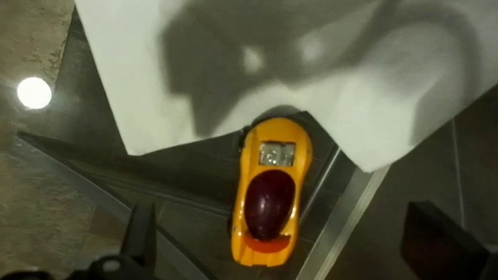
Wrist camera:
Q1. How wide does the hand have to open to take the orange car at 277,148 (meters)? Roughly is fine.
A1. 0.03 meters

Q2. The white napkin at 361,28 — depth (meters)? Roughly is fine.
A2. 0.18 meters

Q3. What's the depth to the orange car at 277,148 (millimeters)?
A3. 194 millimeters

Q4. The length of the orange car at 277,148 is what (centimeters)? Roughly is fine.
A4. 7 centimeters

